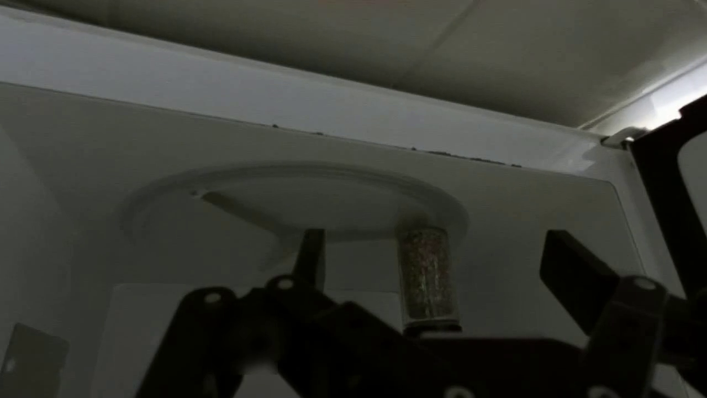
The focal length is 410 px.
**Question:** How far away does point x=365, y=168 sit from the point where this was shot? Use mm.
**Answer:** Roughly 240 millimeters.

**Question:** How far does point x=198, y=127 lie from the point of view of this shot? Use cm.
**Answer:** I'd say 19.7 centimeters.

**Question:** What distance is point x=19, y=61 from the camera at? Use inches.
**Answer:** Point x=19, y=61 sits about 6.7 inches away.

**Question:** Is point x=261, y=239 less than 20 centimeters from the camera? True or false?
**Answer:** False.

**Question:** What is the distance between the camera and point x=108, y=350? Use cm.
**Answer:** 41.9 centimeters or so.

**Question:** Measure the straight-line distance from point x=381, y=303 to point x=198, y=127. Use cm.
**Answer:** Close to 39.1 centimeters.

